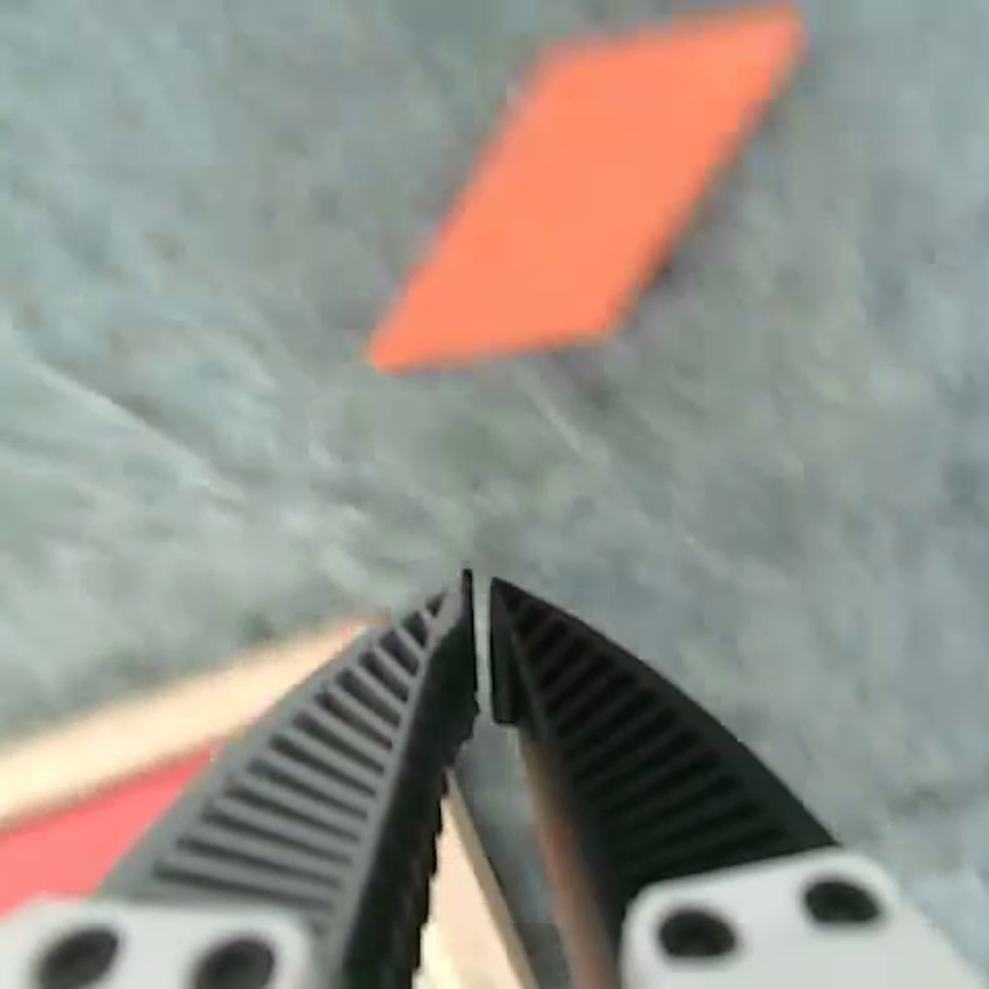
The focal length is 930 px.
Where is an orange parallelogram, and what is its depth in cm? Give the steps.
Pixel: (598, 169)
Edges: (502, 132), (668, 244)
Apparent size = sqrt((668 - 502)^2 + (244 - 132)^2) = 200 px
Physical size: about 3.0 cm
Distance from the camera = focal length * physical size / apparent size = 930 * 3.0 / 200 = 13.9 cm
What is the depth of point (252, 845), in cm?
8.2
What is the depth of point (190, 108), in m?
0.14
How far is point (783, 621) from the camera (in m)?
0.15
